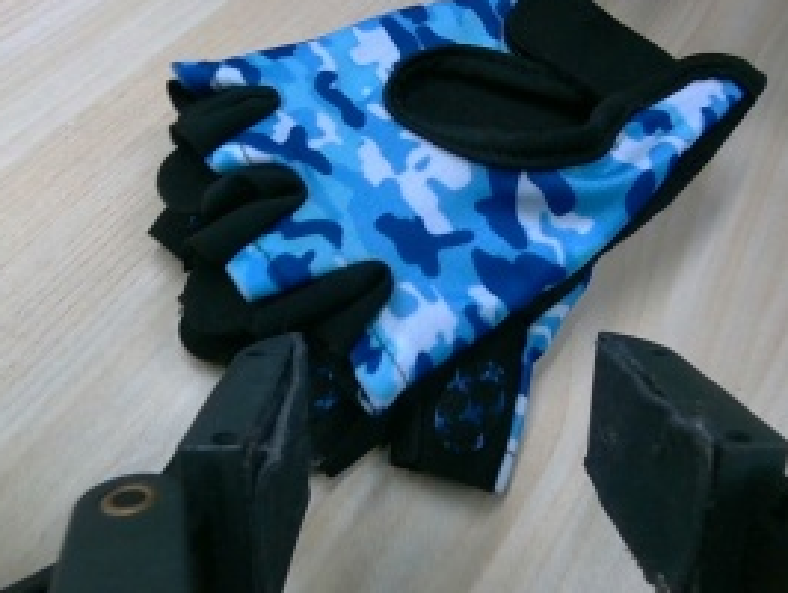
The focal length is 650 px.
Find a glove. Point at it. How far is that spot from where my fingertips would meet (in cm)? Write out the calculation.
Where the fingertips would meet: pixel (455, 378), depth ≈ 11.4 cm
Glove: pixel (425, 155), depth ≈ 13.2 cm
Ahead = object depth - fingertip depth = 13.2 - 11.4 = 1.8 cm
Right of the fingertips ≈ -0.5 cm
Down from the fingertips ≈ -4.4 cm
Distance = sqrt(ahead^2 + right^2 + down^2) = sqrt(1.8^2 + (-0.5)^2 + (-4.4)^2) = 4.8 cm
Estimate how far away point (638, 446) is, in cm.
8.1
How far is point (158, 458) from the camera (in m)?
0.123
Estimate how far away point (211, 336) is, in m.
0.129
